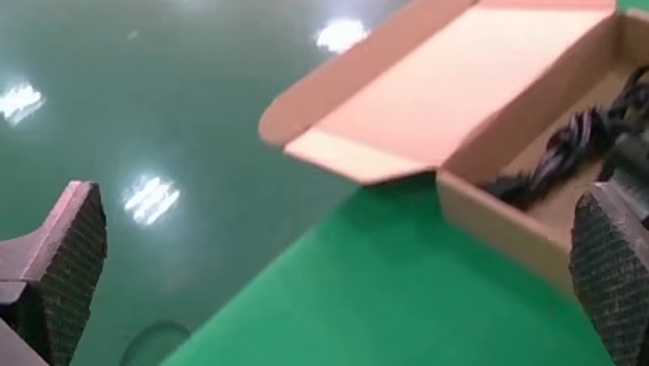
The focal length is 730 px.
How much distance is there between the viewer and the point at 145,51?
7.070ft

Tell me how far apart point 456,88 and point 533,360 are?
0.855 feet

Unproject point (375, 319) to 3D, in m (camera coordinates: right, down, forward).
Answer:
(0.034, 0.093, 0.500)

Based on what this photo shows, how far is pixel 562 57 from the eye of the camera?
0.60 metres

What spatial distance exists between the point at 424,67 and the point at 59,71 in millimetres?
1721

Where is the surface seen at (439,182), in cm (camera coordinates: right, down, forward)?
(8.0, -0.1, 51.9)

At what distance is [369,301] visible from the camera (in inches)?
20.12

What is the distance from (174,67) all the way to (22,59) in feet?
1.70

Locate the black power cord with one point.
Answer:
(589,126)

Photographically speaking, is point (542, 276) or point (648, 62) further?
point (648, 62)

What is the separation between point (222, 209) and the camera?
1679 mm

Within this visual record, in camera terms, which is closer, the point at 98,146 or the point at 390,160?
the point at 390,160

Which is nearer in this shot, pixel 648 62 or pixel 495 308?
pixel 495 308

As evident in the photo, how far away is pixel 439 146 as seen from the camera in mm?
579

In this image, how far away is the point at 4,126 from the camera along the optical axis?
2.00 meters

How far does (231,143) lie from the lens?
182.5cm

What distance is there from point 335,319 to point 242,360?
6.9cm

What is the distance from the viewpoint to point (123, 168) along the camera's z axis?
1818 millimetres
